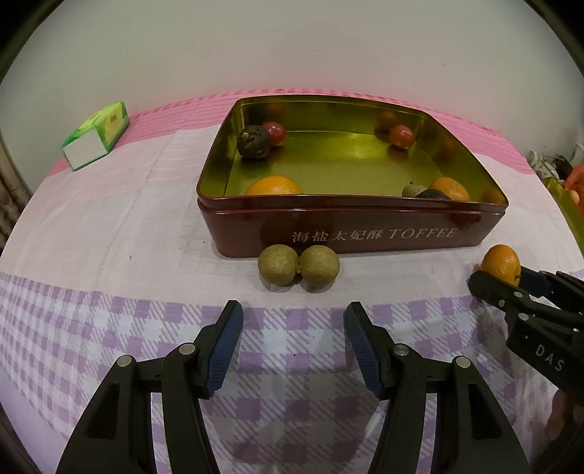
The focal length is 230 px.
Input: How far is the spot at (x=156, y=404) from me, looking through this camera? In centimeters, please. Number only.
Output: 9.0
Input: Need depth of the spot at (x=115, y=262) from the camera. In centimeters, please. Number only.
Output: 14.2
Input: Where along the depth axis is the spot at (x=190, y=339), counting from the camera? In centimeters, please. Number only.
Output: 11.4
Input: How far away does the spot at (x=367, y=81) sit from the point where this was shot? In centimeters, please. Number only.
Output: 32.9
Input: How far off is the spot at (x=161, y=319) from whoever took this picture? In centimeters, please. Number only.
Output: 11.9
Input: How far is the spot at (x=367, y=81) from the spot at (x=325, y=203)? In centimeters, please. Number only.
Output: 39.6
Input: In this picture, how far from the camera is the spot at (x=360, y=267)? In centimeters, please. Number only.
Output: 14.2
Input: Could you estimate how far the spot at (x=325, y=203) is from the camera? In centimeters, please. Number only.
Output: 11.1
